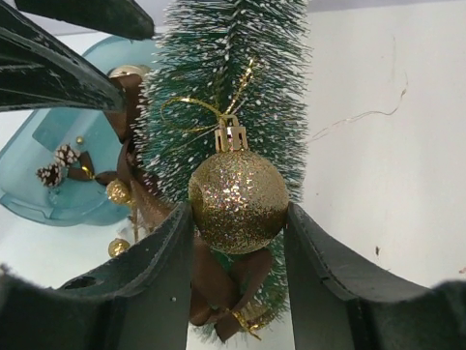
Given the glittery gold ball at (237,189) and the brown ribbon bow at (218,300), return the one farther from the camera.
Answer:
brown ribbon bow
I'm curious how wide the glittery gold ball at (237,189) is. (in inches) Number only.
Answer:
1.3
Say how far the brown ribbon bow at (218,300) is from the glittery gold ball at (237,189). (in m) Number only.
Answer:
0.113
